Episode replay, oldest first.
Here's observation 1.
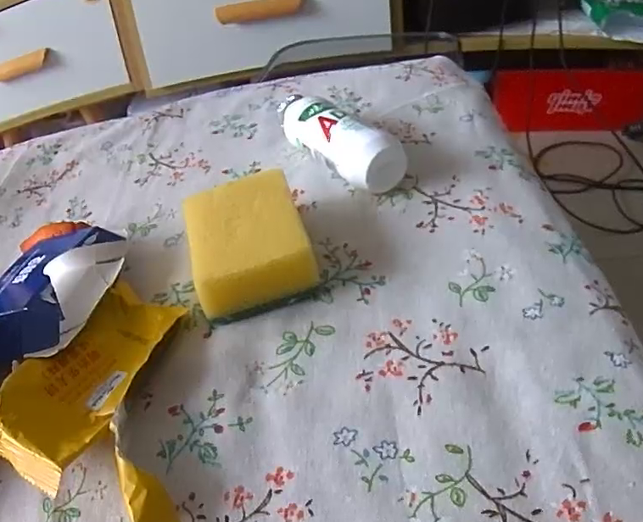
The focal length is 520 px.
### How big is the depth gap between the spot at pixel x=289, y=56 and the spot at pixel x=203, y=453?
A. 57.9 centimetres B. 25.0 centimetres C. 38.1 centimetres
A

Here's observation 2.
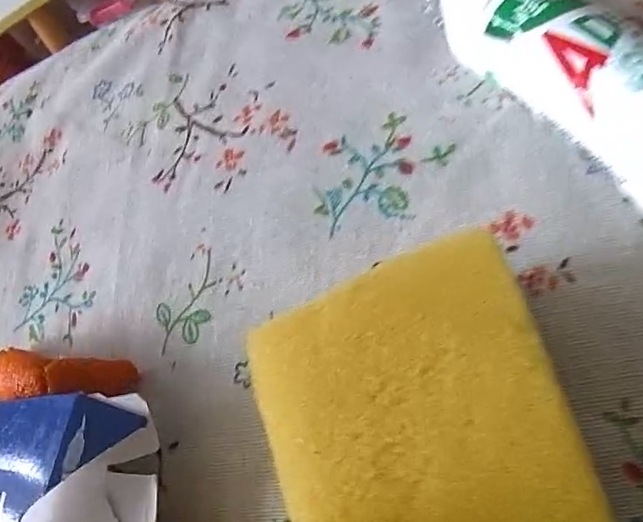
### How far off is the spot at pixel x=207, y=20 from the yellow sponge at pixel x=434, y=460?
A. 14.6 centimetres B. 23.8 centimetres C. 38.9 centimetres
B

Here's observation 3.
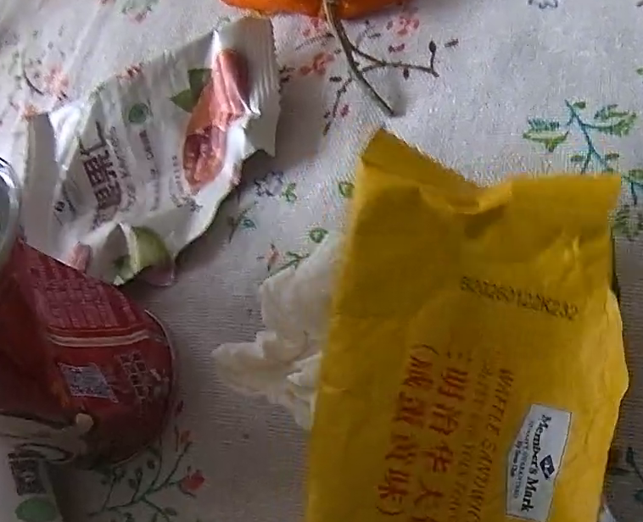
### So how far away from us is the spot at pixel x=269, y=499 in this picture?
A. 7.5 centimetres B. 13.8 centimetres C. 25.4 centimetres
B

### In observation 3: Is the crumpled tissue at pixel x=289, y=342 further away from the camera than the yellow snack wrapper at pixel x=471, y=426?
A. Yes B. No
A

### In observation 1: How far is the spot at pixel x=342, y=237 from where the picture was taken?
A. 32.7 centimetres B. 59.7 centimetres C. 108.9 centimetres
A

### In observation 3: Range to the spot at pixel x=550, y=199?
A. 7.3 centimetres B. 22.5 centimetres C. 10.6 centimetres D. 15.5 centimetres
C

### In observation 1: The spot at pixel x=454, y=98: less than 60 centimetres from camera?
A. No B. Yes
B

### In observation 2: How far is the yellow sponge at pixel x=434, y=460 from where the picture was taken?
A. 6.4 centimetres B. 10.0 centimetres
B

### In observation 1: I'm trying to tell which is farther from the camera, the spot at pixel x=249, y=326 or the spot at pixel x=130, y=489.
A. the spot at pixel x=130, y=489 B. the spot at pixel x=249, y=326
B

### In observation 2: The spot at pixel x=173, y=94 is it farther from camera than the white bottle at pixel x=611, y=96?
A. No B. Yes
B

